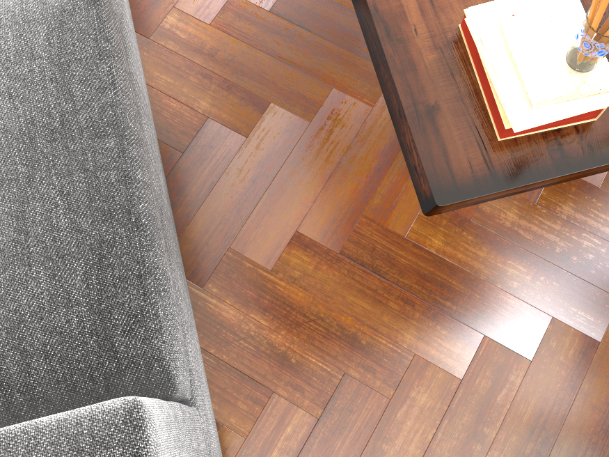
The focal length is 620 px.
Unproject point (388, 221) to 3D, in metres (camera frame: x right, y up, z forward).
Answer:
(0.23, 0.02, 1.71)

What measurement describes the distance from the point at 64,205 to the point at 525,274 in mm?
1168

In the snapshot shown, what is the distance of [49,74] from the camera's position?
1.44m

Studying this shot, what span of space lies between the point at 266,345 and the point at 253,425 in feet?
0.67

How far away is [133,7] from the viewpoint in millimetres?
1961

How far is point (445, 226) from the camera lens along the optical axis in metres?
1.70

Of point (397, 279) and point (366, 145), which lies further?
point (366, 145)

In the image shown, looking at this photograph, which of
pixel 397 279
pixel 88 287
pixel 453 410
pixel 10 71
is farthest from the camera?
pixel 397 279

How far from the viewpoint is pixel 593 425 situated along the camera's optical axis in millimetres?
1521

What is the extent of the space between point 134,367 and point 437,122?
0.75 m

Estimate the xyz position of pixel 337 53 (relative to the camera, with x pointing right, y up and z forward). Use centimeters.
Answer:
(10, 53, 189)

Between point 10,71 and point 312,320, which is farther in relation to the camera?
point 312,320

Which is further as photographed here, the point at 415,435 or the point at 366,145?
the point at 366,145

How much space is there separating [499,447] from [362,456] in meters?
0.34

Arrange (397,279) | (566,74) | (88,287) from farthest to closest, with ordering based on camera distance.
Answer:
(397,279)
(88,287)
(566,74)

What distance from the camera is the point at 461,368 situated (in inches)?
62.0

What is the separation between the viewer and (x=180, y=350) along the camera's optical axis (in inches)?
51.0

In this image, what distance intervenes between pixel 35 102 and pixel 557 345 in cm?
141

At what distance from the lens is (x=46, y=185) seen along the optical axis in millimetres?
1345

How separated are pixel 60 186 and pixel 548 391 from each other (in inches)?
50.1

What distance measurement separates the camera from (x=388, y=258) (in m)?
1.68

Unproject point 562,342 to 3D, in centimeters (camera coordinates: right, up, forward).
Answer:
(67, -30, 159)

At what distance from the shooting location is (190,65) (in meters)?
1.89
